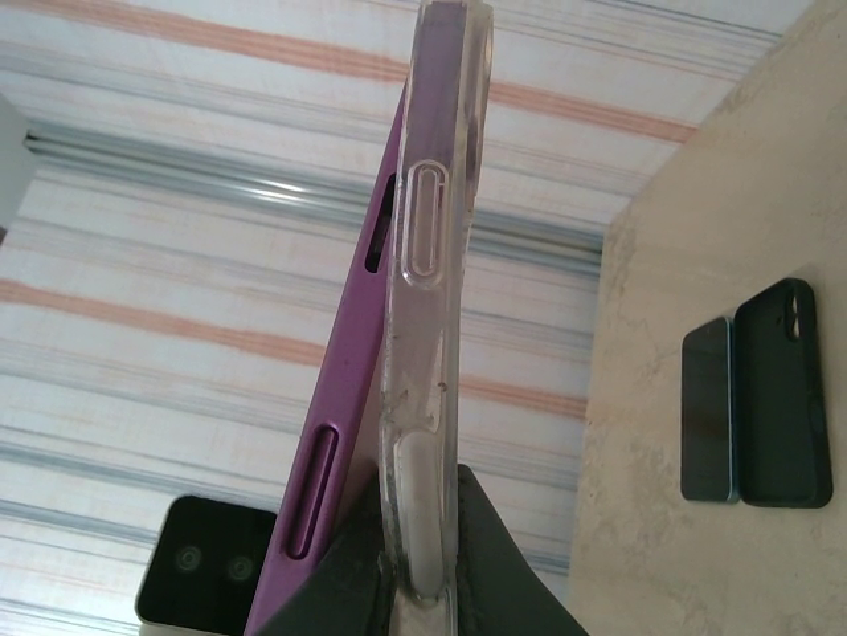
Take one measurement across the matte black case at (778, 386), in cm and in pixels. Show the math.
True size ~ 15.2 cm
Edges: (771, 286), (787, 507)
Apparent size = sqrt((787 - 771)**2 + (507 - 286)**2) = 222 px
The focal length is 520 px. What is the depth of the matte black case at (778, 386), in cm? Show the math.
Distance from the camera = focal length * true size / apparent size = 520 * 15.2 / 222 = 35.6 cm
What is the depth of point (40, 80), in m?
0.722
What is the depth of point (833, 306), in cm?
32.6
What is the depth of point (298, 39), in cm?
55.8
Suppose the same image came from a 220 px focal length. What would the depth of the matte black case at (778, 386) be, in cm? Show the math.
Distance from the camera = focal length * true size / apparent size = 220 * 15.2 / 222 = 15.1 cm
